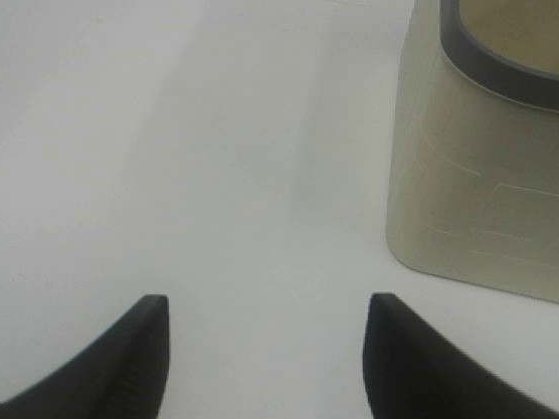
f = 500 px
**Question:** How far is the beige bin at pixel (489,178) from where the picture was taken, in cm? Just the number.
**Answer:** 32.0

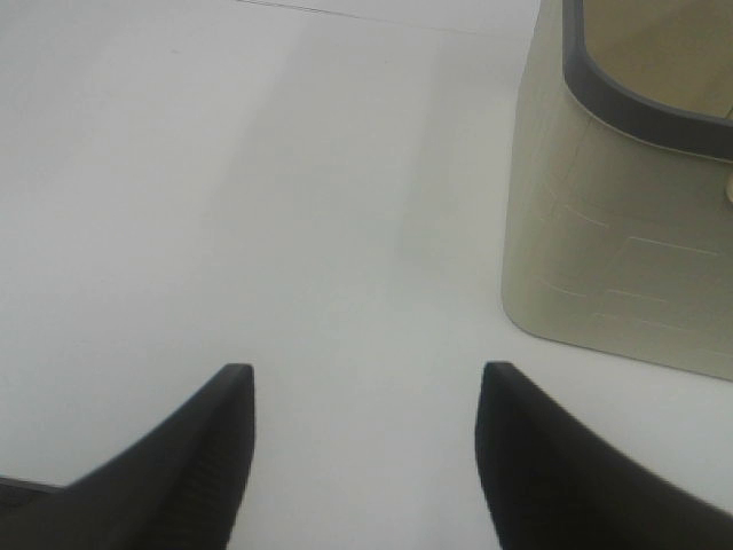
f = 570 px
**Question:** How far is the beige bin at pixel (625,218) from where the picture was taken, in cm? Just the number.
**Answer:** 30.9

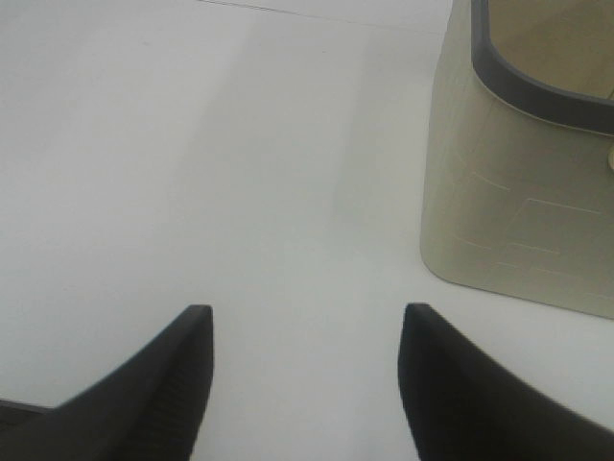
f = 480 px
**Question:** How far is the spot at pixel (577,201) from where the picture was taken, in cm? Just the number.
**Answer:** 31.0

